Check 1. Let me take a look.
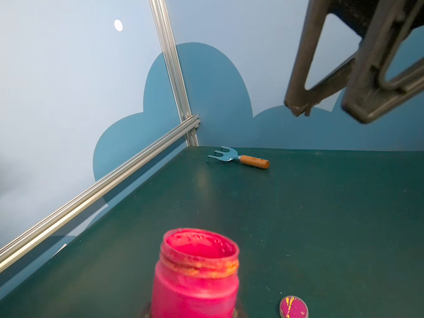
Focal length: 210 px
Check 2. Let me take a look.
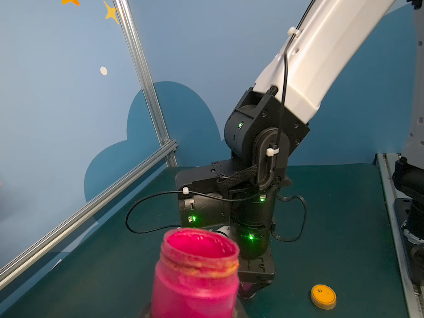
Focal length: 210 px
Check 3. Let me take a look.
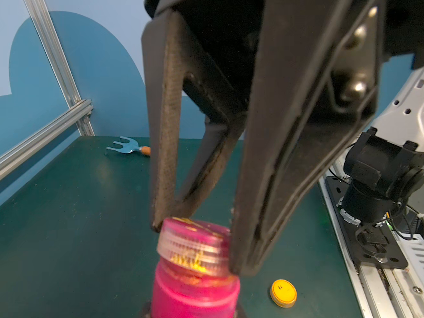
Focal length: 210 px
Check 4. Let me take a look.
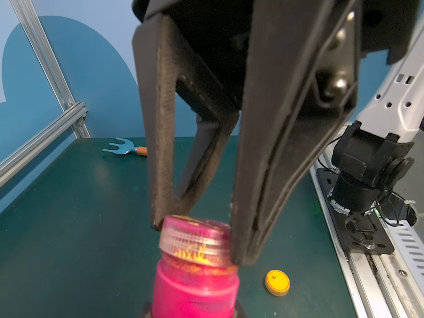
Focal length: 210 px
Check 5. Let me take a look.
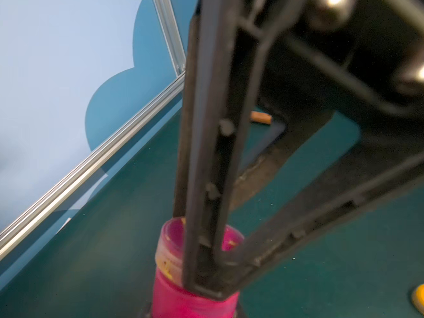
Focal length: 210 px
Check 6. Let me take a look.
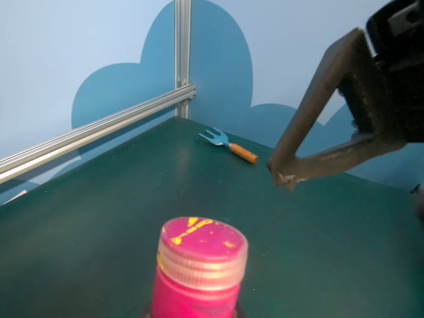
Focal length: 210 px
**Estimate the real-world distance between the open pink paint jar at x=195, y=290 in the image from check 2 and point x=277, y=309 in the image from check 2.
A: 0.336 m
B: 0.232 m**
A

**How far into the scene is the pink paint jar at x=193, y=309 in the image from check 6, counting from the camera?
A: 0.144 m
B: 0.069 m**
B

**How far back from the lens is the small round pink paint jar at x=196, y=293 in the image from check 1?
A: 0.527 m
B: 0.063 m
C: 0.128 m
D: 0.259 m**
B

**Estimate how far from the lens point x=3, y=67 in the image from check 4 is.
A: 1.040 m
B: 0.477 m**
B

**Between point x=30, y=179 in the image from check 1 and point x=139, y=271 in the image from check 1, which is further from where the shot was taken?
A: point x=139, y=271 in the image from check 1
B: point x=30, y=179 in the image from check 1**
B

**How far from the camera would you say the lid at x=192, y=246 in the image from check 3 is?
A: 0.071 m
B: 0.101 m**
A

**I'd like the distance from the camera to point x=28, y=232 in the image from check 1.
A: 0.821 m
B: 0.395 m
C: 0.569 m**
B

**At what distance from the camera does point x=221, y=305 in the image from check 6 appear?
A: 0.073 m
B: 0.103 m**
A

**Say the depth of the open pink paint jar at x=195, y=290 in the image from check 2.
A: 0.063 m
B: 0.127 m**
A

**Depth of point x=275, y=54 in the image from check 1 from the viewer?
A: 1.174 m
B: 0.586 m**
B

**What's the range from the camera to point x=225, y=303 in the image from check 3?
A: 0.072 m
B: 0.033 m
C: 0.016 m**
A

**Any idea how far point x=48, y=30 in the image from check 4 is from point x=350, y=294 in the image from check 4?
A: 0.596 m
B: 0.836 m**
B

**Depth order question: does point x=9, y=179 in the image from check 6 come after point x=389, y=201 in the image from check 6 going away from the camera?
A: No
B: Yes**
A

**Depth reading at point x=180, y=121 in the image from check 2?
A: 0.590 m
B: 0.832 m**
B

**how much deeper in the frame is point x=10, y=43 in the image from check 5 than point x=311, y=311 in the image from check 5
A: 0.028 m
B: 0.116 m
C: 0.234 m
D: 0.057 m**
B

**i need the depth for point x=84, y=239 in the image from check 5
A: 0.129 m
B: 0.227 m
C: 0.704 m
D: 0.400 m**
D

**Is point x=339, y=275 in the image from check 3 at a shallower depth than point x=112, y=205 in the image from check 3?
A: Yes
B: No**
A

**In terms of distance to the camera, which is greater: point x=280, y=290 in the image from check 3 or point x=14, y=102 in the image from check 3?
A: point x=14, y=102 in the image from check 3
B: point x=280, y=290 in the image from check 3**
A

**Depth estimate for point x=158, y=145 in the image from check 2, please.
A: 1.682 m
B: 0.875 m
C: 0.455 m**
B

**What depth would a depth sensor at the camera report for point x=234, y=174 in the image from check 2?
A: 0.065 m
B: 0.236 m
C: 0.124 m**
B

